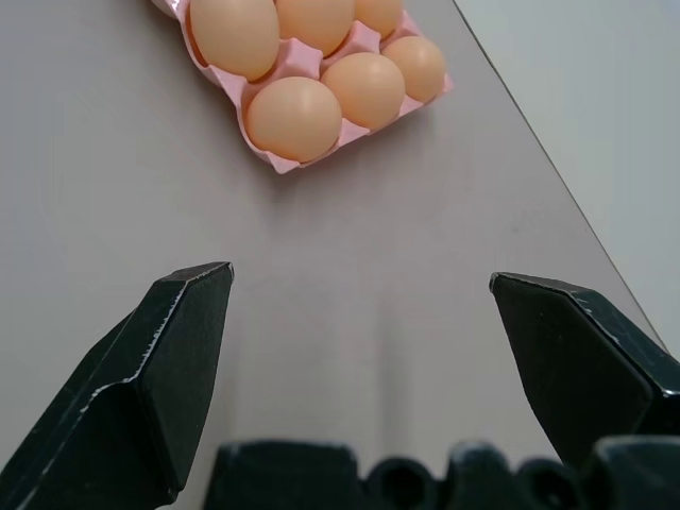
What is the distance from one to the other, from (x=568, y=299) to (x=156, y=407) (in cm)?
6.9

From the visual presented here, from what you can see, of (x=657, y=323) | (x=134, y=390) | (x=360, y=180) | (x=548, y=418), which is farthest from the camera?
(x=657, y=323)

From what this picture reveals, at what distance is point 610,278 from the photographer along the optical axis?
0.949 feet

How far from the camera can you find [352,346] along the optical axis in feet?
0.62

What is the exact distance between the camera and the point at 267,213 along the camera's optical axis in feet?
0.65

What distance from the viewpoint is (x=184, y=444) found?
0.229 feet

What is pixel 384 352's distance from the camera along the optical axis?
0.641ft

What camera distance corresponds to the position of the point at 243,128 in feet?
0.63

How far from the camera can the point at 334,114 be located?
192mm

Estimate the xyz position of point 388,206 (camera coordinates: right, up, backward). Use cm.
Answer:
(2.9, 2.5, -22.6)

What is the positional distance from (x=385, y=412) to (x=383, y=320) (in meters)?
0.04

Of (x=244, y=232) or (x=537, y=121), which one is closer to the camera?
(x=244, y=232)

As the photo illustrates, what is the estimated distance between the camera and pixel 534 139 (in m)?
0.31

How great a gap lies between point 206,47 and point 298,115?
5.1 cm

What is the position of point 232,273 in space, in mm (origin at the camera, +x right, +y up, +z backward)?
(-25, -5, -103)

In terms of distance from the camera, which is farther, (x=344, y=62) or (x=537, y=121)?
(x=537, y=121)

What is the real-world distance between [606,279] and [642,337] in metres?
0.26

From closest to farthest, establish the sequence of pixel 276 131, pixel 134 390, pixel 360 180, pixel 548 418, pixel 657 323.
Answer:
pixel 134 390 < pixel 548 418 < pixel 276 131 < pixel 360 180 < pixel 657 323

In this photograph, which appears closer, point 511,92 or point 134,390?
point 134,390

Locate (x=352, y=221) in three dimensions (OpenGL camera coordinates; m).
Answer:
(0.009, 0.016, -0.214)

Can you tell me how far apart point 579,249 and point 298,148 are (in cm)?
21.5

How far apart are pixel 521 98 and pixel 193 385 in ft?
1.10

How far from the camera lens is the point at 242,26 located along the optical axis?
0.592 ft
